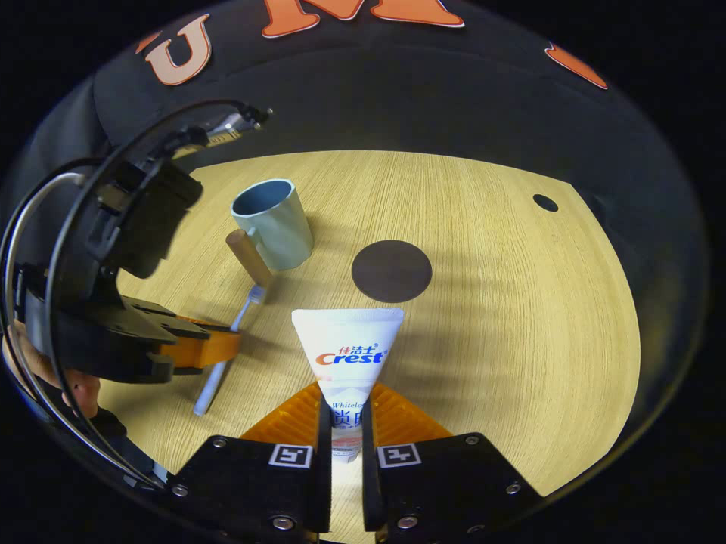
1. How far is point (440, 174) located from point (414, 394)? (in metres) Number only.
0.316
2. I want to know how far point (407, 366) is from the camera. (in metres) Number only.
0.159
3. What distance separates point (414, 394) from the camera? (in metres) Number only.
0.146
